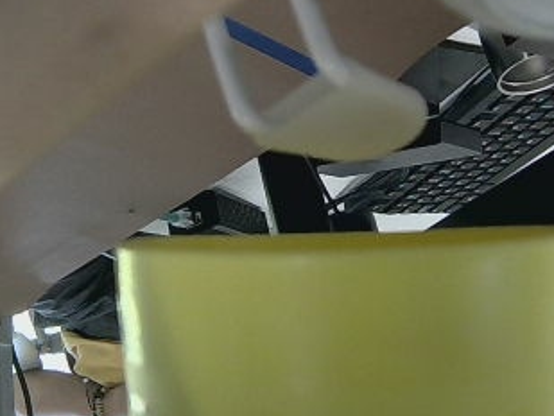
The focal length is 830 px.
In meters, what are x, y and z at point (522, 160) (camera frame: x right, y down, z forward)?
(0.240, -0.047, 0.811)

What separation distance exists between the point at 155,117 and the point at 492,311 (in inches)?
13.13

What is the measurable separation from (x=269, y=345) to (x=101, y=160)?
0.366 metres

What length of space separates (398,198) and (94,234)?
0.371 m

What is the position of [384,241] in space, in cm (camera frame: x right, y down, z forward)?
(1.3, 0.4, 10.2)

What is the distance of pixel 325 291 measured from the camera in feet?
0.332

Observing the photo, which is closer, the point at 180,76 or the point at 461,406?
the point at 461,406

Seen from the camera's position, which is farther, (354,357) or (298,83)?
(298,83)

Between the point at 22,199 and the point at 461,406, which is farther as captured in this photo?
the point at 22,199

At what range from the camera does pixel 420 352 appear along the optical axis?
0.104 m

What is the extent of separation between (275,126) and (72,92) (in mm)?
57

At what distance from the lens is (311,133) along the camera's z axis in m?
0.124

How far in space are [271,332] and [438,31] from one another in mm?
323

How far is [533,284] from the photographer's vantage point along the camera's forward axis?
11.2 cm

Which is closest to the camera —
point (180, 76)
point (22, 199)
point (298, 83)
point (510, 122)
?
point (180, 76)

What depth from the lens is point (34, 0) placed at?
0.204ft

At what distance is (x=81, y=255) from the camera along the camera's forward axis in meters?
0.576

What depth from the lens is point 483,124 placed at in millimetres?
711

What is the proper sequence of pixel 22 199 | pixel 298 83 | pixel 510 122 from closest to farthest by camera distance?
pixel 298 83, pixel 22 199, pixel 510 122

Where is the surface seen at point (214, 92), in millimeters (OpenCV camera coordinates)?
(-31, -58, 412)

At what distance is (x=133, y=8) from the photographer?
59 mm

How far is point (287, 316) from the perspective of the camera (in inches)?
4.04

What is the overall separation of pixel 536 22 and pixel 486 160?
2.295 feet
